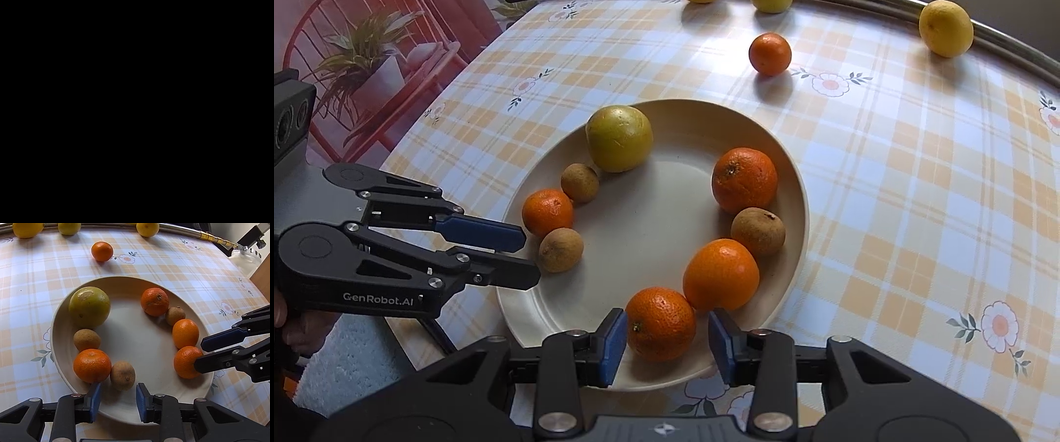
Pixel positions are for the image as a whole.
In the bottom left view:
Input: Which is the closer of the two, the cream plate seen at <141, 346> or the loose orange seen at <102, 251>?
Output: The cream plate
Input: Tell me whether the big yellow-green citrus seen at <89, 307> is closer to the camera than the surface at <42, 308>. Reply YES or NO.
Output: YES
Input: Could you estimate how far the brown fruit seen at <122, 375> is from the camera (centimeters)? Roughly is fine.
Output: Around 17 centimeters
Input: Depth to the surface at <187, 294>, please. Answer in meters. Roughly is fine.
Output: Around 0.33 meters
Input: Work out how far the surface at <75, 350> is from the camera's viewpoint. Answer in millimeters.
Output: Around 189 millimeters
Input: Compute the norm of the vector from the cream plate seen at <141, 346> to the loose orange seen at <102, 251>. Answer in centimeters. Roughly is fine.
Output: Around 17 centimeters
